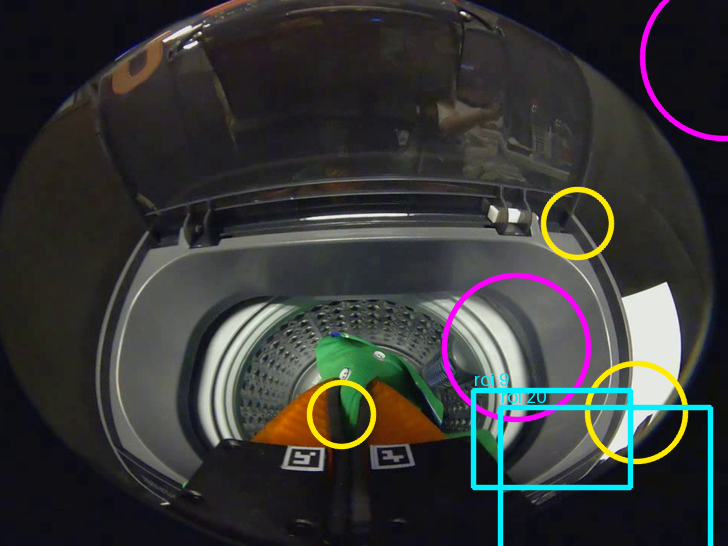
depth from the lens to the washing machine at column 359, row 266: 16.3 cm
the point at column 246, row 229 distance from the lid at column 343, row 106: 11.9 cm
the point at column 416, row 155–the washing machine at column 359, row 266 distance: 9.1 cm
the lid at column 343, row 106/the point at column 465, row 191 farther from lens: the point at column 465, row 191
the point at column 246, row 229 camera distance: 16.7 cm
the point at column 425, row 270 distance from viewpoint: 16.6 cm
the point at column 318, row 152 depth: 13.5 cm
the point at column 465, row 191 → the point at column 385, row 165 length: 5.7 cm
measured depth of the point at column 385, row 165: 14.2 cm
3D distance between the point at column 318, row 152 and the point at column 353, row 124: 2.9 cm
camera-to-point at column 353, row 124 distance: 12.1 cm
